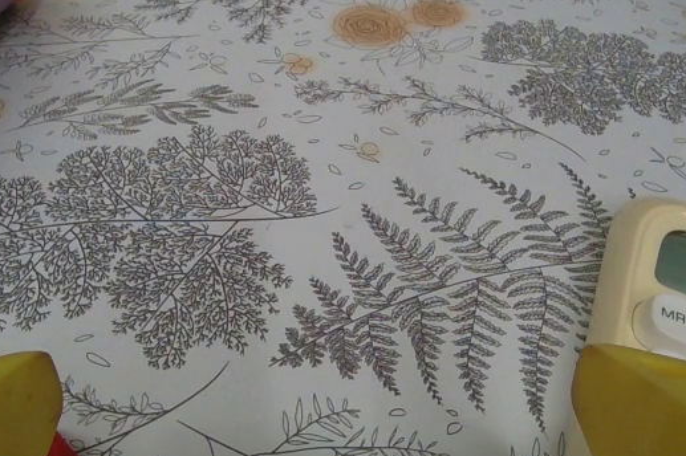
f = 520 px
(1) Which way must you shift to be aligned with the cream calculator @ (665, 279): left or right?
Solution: Right.
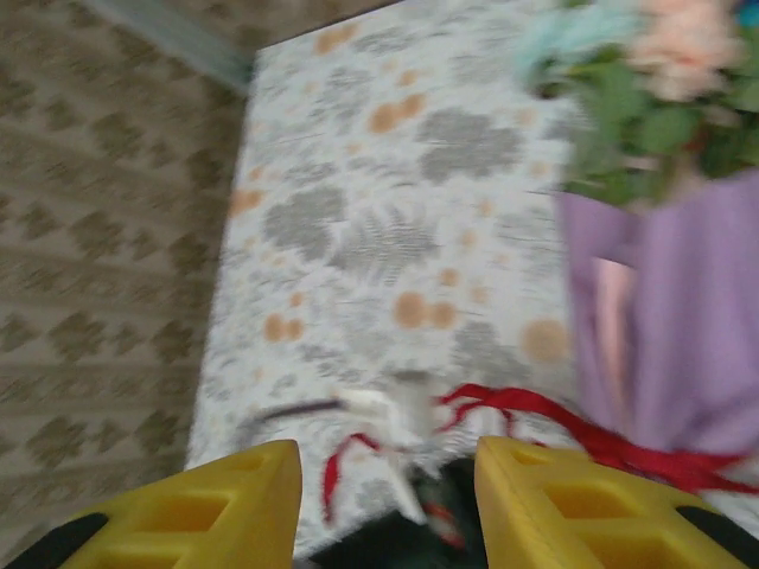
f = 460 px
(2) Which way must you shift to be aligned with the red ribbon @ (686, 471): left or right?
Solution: Right.
